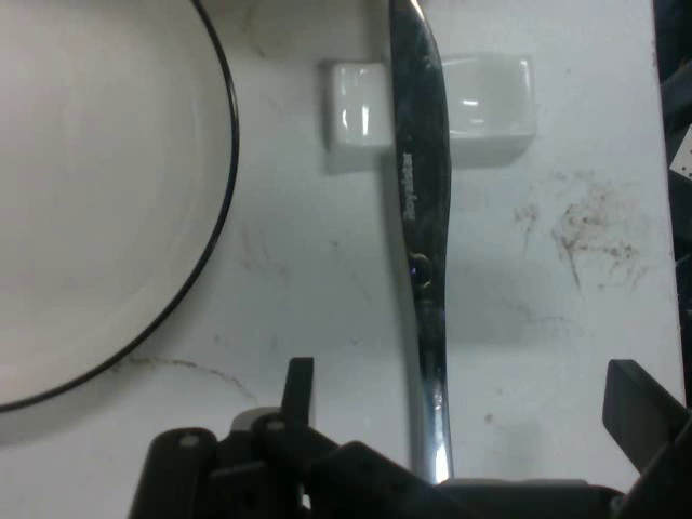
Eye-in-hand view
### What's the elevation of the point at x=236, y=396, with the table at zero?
approximately 0 inches

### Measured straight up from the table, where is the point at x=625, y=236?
approximately 0 inches

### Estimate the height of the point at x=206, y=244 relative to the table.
approximately 1 inch

